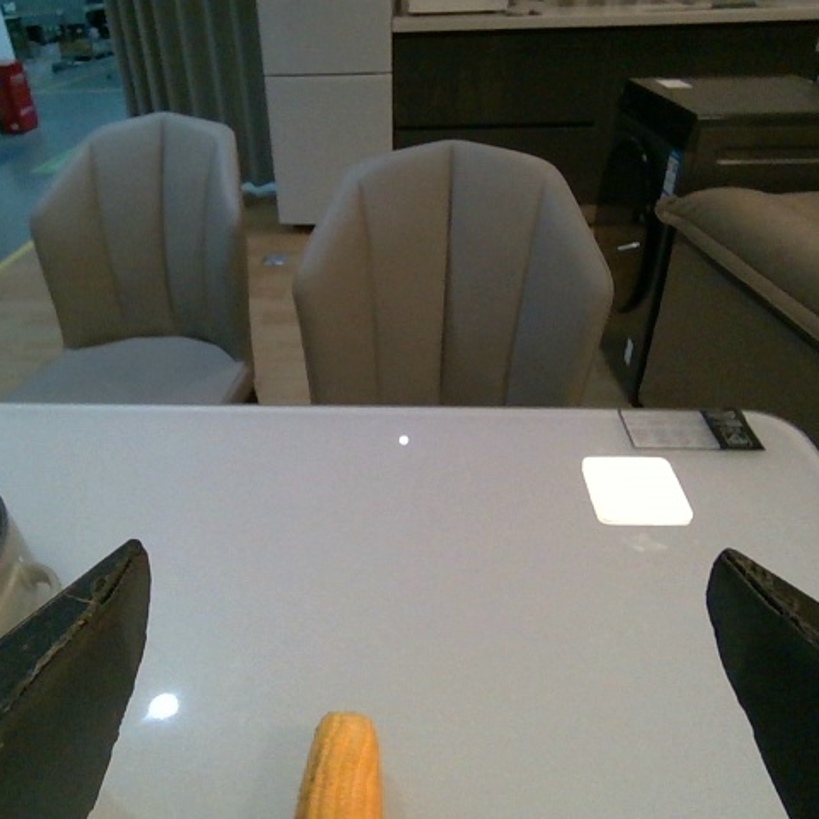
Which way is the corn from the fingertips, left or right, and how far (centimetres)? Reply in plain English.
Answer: The lateral shift required before the jaws line up with the corn is 2.6 cm to the left.
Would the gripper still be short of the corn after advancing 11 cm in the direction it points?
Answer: yes
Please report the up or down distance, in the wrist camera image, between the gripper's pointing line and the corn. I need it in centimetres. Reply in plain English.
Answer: Seen from the wrist camera, the corn sits off the gripper axis vertically, at 28.5 cm down.
